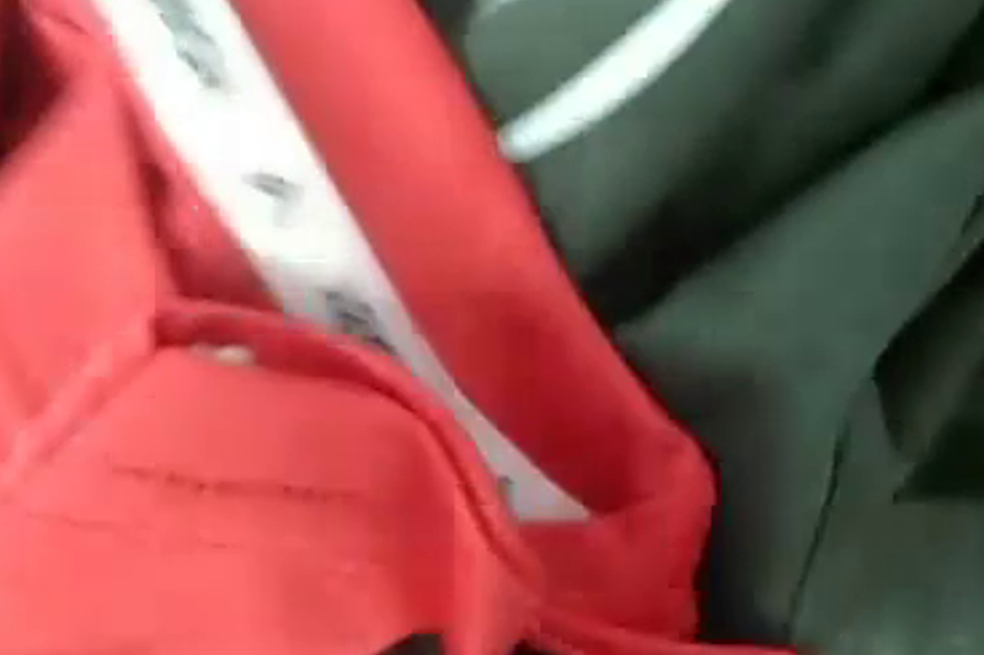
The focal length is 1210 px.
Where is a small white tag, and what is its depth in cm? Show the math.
Pixel: (215, 100)
Opposite edges: (239, 238), (330, 176)
Size in pixels = √((330 − 239)² + (238 − 176)²) = 110 px
Real size ≈ 1.4 cm
Distance from the camera = focal length × real size ÷ size in pixels = 1210 × 1.4 ÷ 110 = 15.4 cm
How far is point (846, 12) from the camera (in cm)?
15.5
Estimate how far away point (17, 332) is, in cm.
15.6
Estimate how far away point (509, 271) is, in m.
0.154
